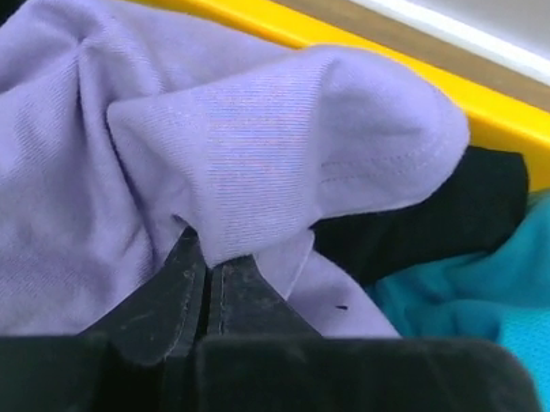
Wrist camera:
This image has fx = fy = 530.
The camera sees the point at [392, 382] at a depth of 3.3 centimeters.
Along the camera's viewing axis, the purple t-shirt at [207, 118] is 10.9 centimeters out.
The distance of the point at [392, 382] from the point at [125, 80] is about 10.7 centimeters.
